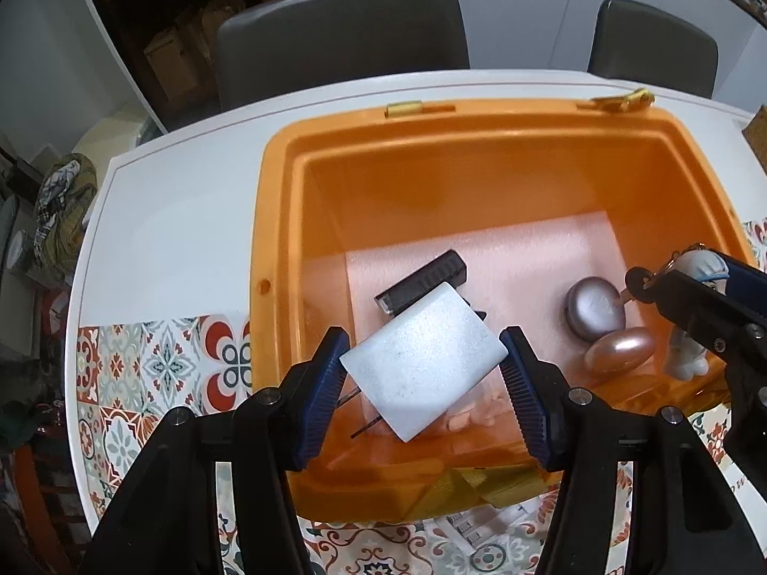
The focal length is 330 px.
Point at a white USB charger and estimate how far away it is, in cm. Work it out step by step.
Position in the image: (425, 371)
Edge pixels: (393, 319), (460, 400)
Span in pixels = √((460 - 393)² + (400 - 319)²) = 105 px
Actual span ≈ 3.4 cm
Distance = focal length · actual span / span in pixels = 330 · 3.4 / 105 = 10.7 cm
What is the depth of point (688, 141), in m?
0.177
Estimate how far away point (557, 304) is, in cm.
26.3
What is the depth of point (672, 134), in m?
0.189
